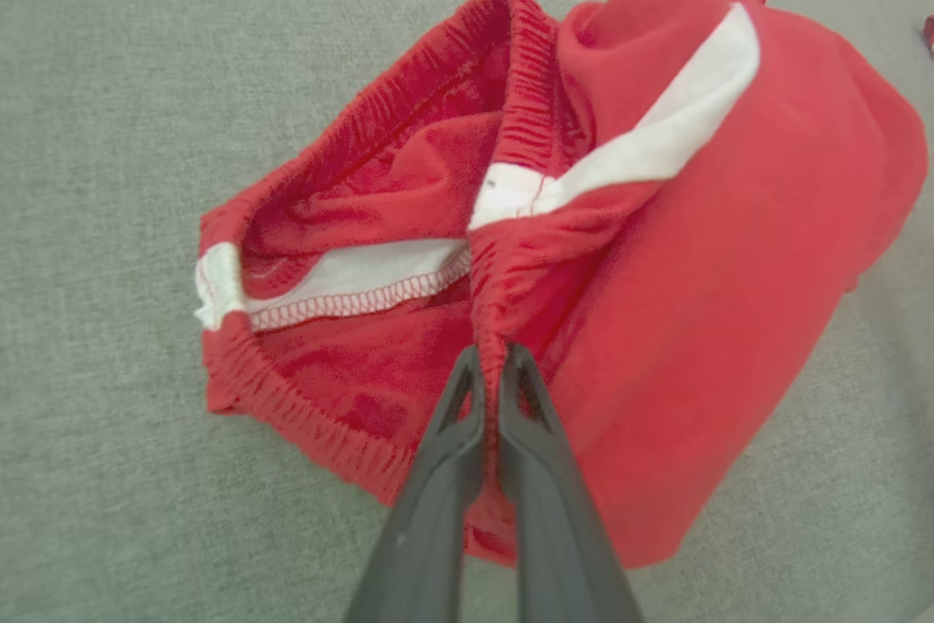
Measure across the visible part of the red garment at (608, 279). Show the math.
True size ≈ 15.4 cm
Opposite edges: (354, 101), (778, 399)
Size in the image = √((778 - 354)² + (399 - 101)²) = 518 px
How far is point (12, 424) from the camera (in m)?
0.118
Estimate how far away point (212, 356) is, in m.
0.121
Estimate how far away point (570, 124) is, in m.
0.131
